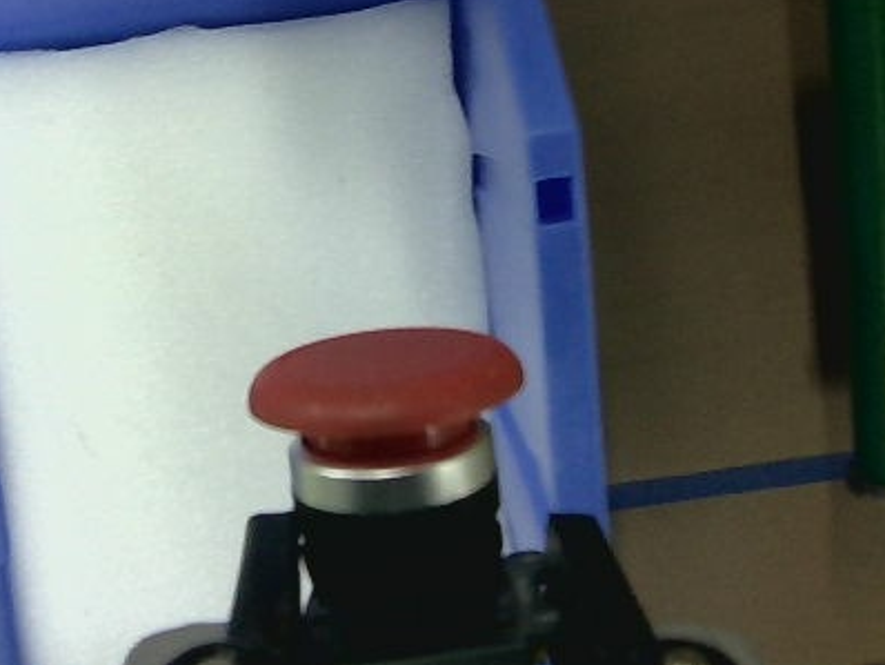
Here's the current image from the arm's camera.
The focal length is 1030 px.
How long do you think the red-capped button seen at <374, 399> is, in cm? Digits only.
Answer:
4.1
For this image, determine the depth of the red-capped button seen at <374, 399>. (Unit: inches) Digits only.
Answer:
5.9
